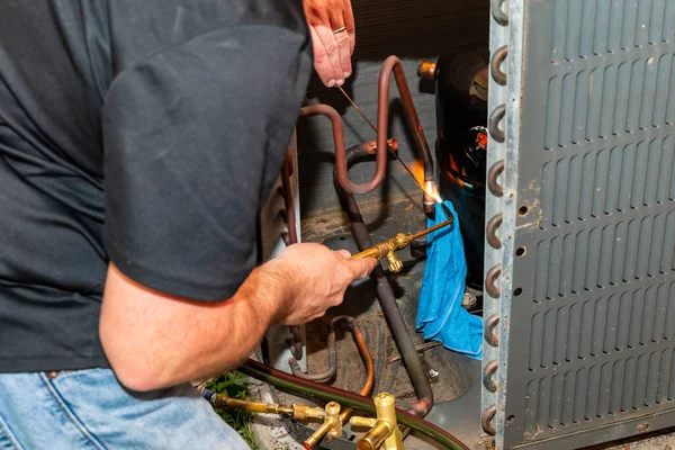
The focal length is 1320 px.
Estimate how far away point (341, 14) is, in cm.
152.7
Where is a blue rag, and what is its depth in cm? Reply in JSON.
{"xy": [448, 291], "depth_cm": 197.0}
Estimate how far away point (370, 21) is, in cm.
214.8
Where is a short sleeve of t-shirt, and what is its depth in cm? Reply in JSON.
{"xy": [199, 154], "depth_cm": 113.1}
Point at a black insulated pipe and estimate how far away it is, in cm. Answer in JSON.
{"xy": [386, 294], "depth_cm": 193.5}
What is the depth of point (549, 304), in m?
1.59
